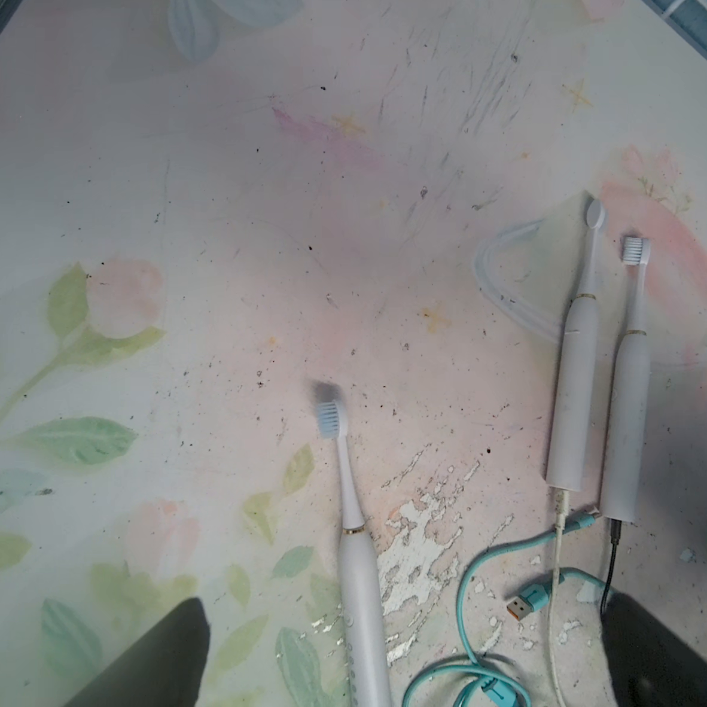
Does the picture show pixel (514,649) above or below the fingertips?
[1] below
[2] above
[1]
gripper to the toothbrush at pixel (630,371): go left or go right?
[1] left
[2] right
[2]
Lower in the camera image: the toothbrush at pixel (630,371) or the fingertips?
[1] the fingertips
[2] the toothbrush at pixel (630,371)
[1]
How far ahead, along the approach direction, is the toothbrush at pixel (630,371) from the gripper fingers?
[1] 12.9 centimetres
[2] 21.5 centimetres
[2]
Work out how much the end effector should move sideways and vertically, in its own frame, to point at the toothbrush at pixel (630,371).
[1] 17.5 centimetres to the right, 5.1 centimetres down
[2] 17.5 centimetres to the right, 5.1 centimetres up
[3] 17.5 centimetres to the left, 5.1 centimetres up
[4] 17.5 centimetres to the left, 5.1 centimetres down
[1]
